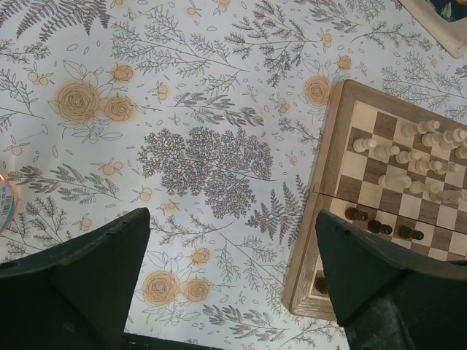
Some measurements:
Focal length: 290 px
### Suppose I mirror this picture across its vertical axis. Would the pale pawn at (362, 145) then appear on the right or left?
left

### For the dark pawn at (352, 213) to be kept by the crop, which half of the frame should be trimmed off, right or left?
left

